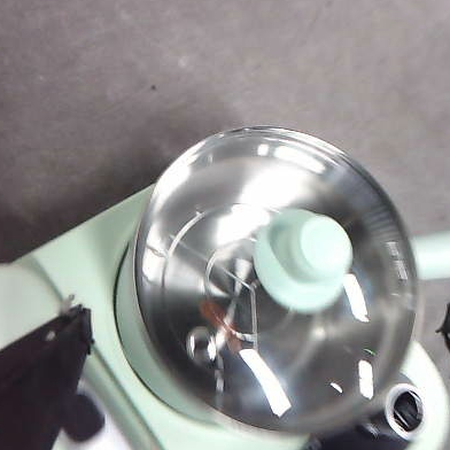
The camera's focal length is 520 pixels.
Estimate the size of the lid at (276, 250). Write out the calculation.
True size ≈ 15.5 cm
Opposite edges: (276, 129), (276, 429)
Apparent size = 429 − 129 = 300 px
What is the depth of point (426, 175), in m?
0.520
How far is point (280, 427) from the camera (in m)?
0.241
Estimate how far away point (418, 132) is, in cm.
53.6
